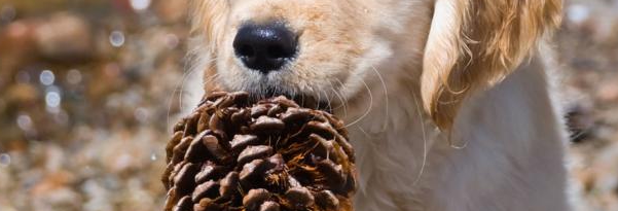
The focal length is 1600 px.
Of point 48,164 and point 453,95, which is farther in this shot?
point 48,164

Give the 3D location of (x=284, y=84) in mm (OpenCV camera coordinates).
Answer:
(-49, -41, 3160)

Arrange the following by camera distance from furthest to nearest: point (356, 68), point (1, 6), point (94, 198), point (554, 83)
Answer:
point (1, 6)
point (94, 198)
point (554, 83)
point (356, 68)

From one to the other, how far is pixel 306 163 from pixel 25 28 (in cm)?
589

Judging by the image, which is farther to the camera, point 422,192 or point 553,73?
point 553,73

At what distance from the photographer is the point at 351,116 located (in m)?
3.40

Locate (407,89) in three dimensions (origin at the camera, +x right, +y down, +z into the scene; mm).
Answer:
(219, -36, 3534)

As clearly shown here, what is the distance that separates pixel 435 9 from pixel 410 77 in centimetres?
16

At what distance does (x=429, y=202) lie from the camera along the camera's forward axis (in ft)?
11.7

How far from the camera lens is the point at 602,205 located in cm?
599

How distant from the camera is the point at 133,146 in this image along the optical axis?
24.0 feet

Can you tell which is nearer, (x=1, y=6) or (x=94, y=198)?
(x=94, y=198)

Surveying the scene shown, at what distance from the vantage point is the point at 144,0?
9719 mm

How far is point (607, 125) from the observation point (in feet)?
22.1

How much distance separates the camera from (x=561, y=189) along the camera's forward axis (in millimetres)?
3861

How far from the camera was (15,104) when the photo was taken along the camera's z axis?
8.16 m

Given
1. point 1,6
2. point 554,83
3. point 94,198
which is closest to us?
point 554,83

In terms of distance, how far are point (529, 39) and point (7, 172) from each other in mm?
4100

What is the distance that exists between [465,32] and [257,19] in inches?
21.0

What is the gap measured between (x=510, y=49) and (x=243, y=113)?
723 millimetres

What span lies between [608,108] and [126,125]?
2.36m

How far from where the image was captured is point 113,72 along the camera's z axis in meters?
8.51

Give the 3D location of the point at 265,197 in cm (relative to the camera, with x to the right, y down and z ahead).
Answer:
(-9, 18, 315)
